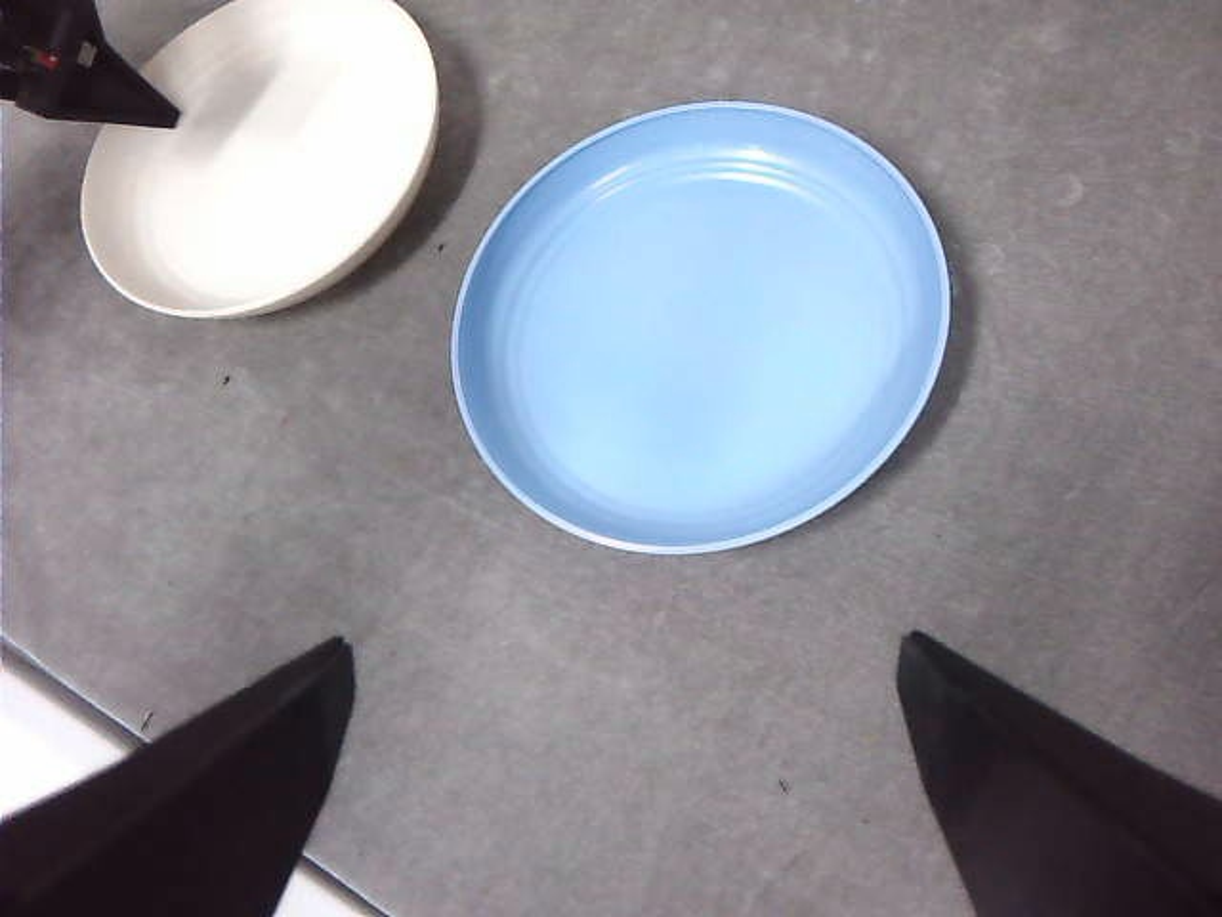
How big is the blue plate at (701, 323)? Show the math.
True size ≈ 19.7 cm
Opposite edges: (455, 328), (948, 328)
Apparent size = 948 - 455 = 493 px
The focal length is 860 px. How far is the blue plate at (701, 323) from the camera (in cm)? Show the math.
Depth = focal length × true size / apparent size = 860 × 19.7 / 493 = 34.4 cm
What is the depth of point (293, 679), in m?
0.107
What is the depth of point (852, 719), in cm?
30.3
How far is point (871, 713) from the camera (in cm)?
30.2
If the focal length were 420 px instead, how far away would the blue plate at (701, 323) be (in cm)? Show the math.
Depth = focal length × true size / apparent size = 420 × 19.7 / 493 = 16.8 cm
